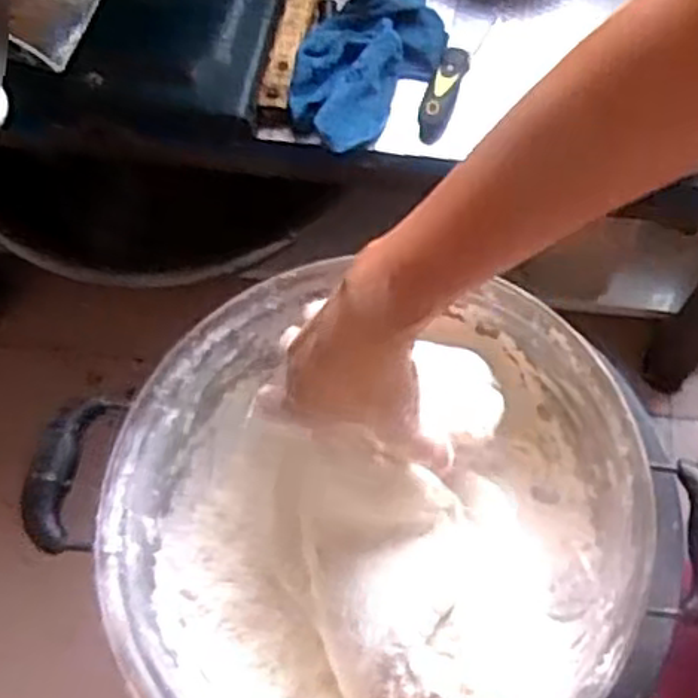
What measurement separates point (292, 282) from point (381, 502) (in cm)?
13.2

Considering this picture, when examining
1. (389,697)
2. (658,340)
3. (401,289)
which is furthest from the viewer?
(658,340)

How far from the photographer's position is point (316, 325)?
42.9 cm

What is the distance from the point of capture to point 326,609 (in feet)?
1.624

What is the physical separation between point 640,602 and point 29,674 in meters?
0.993

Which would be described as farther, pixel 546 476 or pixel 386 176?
pixel 386 176

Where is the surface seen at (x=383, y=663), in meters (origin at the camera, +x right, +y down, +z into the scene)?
(0.018, 0.148, 0.453)

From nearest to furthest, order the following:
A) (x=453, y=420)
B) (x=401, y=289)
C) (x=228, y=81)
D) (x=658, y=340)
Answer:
(x=401, y=289) → (x=453, y=420) → (x=228, y=81) → (x=658, y=340)

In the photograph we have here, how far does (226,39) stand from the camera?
0.882 metres

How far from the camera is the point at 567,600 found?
50.7cm

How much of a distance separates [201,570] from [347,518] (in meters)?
0.094

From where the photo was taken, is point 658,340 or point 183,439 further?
point 658,340

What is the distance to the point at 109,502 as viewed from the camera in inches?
18.98

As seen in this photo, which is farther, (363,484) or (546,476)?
(546,476)

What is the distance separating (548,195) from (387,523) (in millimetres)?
227

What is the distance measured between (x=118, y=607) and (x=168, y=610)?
0.179ft

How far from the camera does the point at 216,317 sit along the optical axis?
1.691 feet

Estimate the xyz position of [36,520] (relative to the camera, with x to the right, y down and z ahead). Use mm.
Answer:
(-153, 83, 490)

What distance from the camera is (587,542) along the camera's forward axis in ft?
1.670

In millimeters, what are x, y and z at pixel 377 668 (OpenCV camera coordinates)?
(16, 151, 455)

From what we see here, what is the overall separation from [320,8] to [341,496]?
597 millimetres

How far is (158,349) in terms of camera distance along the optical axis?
1372 millimetres

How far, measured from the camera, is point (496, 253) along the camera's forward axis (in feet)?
1.200
